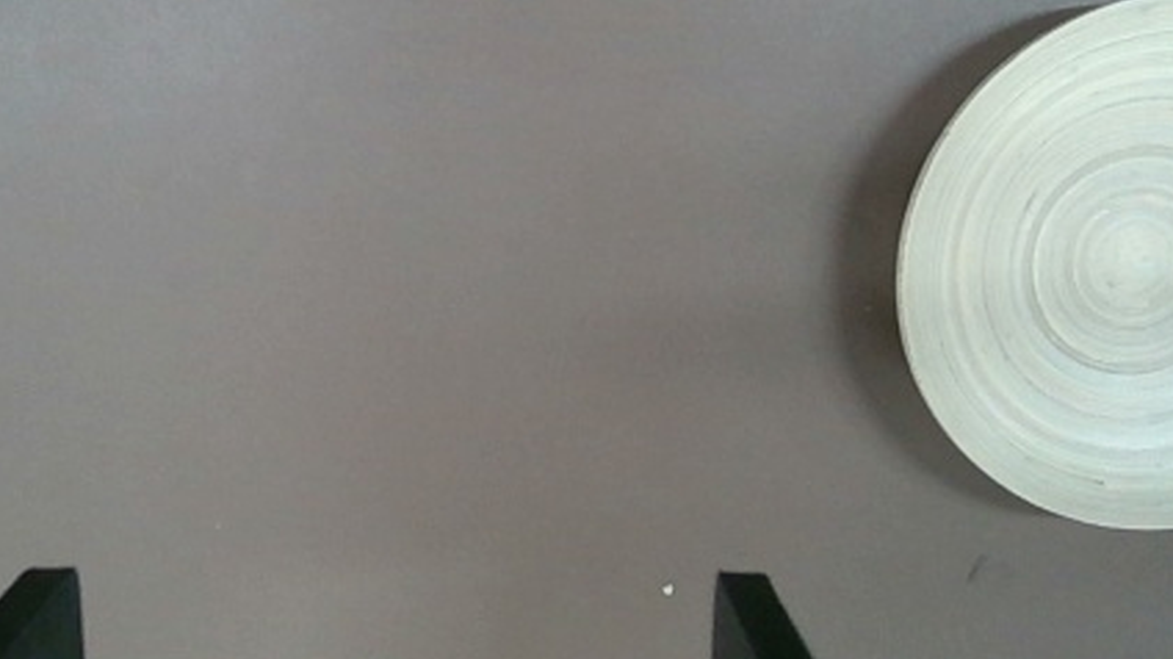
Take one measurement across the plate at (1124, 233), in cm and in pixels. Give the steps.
Physical span ≈ 29.0 cm
Edge pixels: (1119, 4), (1119, 527)
Span in pixels = 527 - 4 = 523 px
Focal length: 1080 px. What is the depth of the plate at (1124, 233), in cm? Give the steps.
Distance from the camera = focal length * physical span / span in pixels = 1080 * 29.0 / 523 = 59.9 cm
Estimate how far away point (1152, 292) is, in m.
0.606
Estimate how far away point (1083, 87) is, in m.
0.575
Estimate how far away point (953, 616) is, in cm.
65.0
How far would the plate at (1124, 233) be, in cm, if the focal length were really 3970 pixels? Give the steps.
Distance from the camera = focal length * physical span / span in pixels = 3970 * 29.0 / 523 = 220.1 cm
